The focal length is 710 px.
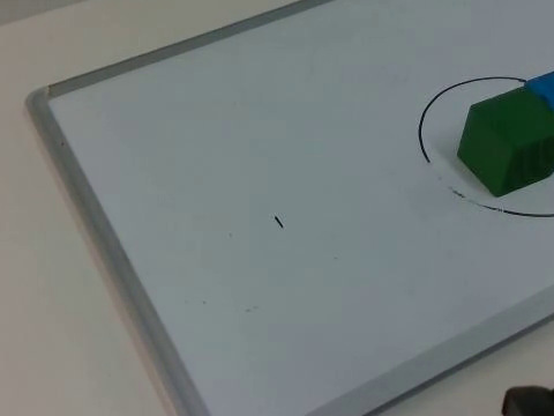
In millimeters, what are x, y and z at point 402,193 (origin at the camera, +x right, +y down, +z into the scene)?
(92, -11, 525)

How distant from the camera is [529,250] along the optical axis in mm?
484

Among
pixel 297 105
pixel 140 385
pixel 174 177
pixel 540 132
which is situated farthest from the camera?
pixel 297 105

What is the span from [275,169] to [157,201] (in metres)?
0.09

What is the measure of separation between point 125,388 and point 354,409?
0.453 ft

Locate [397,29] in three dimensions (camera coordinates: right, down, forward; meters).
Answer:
(0.111, -0.164, 0.668)

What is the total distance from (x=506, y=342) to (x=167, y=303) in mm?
216

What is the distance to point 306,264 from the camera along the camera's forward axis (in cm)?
48.2

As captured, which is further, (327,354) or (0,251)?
(0,251)

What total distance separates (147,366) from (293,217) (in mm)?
152

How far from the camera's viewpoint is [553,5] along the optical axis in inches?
26.98

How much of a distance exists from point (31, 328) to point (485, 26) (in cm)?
47.5

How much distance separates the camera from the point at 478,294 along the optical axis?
0.46 m

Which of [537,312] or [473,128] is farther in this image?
[473,128]

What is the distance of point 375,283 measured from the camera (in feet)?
1.54

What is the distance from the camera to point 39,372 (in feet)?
1.43

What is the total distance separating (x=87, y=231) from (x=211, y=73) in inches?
7.79

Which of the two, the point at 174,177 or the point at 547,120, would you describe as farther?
the point at 174,177

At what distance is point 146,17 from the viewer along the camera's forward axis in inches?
27.71

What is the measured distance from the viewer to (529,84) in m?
0.52

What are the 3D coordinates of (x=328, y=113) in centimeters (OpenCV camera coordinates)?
(4.2, -7.7, 59.0)

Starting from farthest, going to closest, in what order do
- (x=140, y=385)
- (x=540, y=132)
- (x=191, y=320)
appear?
(x=540, y=132) → (x=191, y=320) → (x=140, y=385)

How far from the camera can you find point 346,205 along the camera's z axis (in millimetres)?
519
